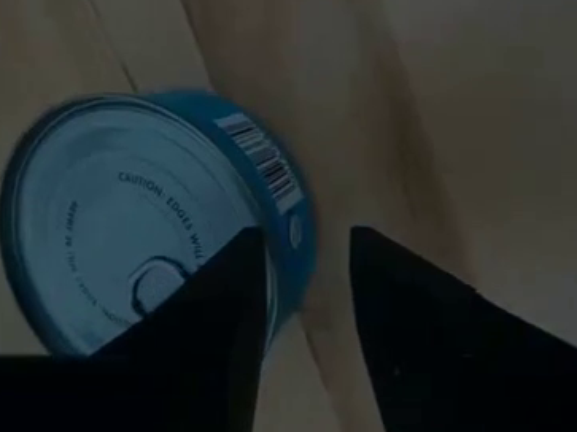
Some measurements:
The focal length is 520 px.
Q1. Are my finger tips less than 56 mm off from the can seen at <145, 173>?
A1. Yes

